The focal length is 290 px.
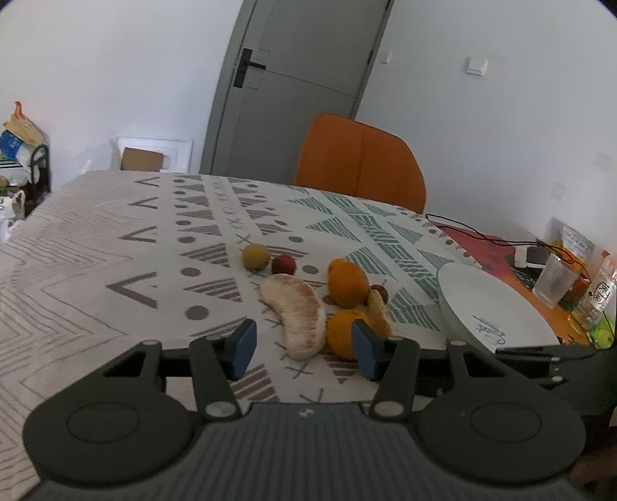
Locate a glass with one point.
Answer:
(553, 279)

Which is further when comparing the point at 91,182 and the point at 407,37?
the point at 407,37

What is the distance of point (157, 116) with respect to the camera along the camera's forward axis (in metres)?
1.295

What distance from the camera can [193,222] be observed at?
31.8cm

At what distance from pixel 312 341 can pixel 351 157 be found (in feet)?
2.401

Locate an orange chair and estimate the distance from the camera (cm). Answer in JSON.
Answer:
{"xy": [363, 162], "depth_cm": 86.2}

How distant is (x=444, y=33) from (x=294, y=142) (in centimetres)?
111.6

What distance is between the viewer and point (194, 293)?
224 mm

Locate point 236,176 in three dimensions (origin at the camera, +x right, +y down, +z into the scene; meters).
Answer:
(-0.419, -0.493, 1.666)

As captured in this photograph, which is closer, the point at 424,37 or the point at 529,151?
the point at 529,151

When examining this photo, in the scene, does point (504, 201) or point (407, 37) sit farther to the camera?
point (407, 37)

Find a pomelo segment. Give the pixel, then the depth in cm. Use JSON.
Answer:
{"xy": [297, 316], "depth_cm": 22.3}

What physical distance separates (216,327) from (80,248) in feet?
0.543

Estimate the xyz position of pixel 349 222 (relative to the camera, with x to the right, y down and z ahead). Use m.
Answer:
(0.069, -0.056, 0.452)

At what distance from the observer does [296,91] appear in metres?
1.498

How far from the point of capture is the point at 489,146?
0.885 meters

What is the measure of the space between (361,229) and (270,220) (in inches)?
5.98

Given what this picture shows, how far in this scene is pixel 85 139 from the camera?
3.837ft

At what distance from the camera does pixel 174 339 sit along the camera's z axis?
0.591 ft

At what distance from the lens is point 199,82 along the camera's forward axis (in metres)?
1.279
